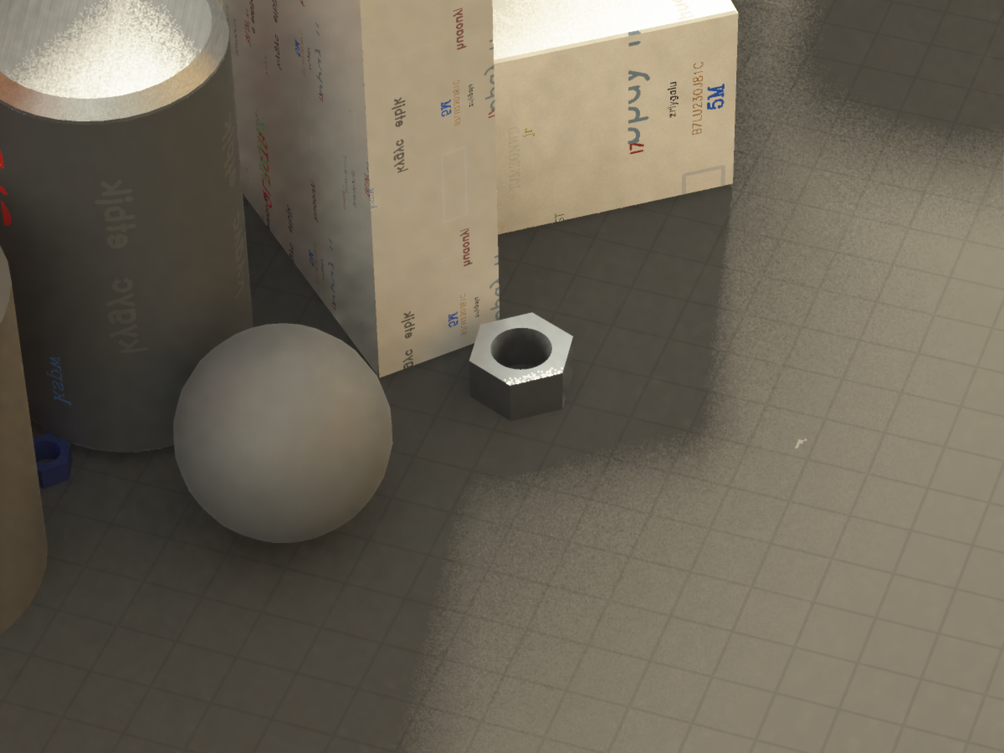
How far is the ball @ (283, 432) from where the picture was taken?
98.1 cm.

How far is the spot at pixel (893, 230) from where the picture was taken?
110.7 cm.

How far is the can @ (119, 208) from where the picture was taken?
98.2 cm.

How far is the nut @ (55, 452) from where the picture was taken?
104.1 cm.

